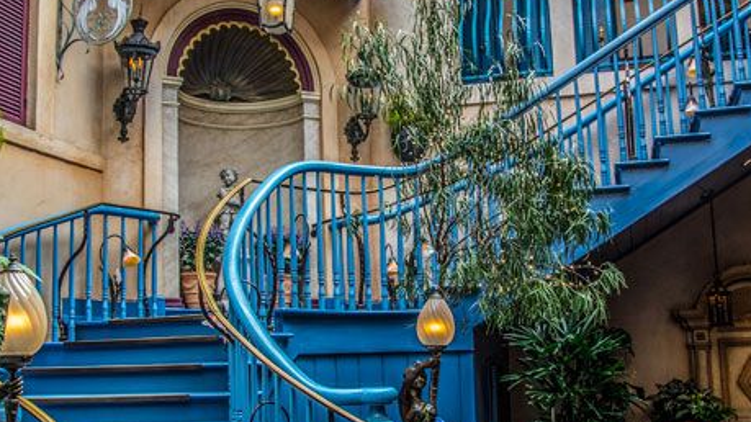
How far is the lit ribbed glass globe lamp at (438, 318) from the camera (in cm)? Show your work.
Edge pixels: (436, 292), (436, 350)
True size: about 30.5 cm
Apparent size = 350 - 292 = 58 px
Focal length: about 940 px
Distance from the camera = focal length * true size / apparent size = 940 * 30.5 / 58 = 494.3 cm
